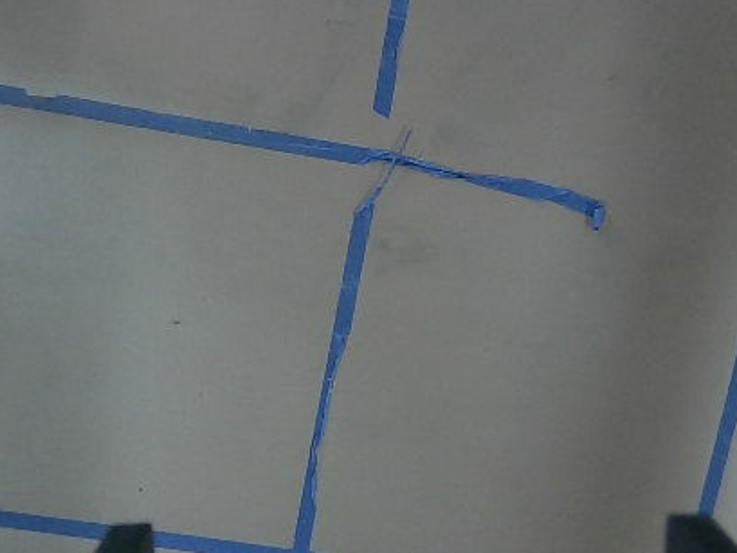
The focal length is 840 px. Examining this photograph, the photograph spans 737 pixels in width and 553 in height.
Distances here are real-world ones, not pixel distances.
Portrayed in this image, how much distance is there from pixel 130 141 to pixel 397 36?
155mm

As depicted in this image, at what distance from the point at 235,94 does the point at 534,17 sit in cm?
16.8

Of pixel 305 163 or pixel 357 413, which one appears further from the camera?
pixel 357 413

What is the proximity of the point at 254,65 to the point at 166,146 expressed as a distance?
0.213ft

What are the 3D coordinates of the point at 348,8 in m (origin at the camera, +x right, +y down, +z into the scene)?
(-0.011, -0.144, 0.443)

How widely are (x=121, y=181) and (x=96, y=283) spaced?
59 mm

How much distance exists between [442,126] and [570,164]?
0.076 m

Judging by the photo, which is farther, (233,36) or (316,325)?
(316,325)

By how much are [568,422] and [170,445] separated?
0.759ft

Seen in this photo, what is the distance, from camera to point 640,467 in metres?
0.509

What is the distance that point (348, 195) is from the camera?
0.462 metres

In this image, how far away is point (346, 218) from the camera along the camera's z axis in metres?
0.465

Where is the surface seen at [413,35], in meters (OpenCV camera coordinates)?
(0.024, -0.131, 0.449)

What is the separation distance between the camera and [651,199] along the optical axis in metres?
0.479

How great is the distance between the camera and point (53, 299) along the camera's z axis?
1.501ft

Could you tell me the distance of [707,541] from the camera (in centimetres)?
13.6

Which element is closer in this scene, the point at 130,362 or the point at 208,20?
the point at 208,20

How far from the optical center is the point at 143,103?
1.452 ft

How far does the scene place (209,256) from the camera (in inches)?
18.16

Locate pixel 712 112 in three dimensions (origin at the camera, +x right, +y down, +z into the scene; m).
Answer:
(0.193, -0.092, 0.473)

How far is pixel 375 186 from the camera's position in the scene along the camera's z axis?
0.463 metres
